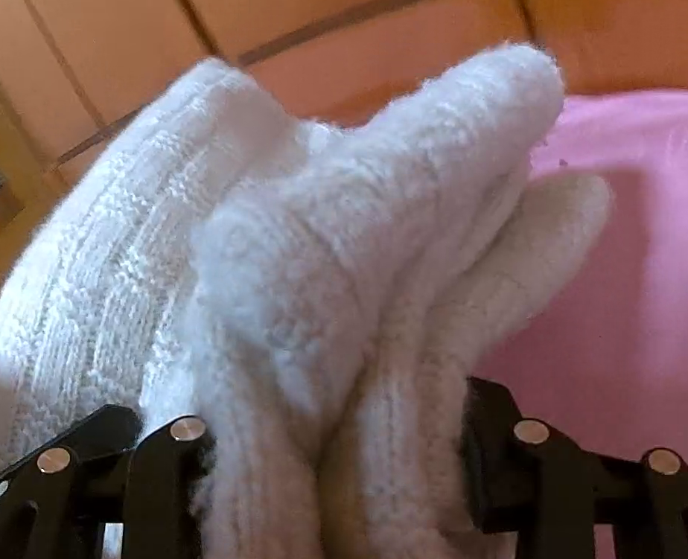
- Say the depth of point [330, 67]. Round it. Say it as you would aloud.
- Forty-three centimetres.
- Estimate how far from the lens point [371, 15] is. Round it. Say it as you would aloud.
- Thirty-six centimetres.
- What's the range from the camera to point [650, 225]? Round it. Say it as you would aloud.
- Twenty-two centimetres.
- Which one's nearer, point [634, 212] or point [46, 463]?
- Point [46, 463].
